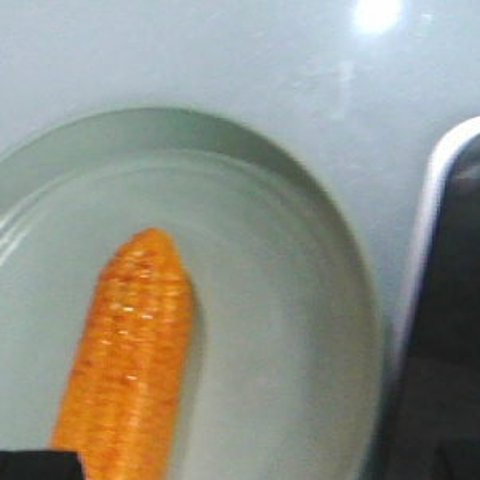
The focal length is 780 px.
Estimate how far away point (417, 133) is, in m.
0.292
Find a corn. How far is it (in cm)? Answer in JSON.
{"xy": [117, 417], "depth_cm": 26.4}
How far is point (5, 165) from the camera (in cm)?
31.0
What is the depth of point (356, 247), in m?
0.263
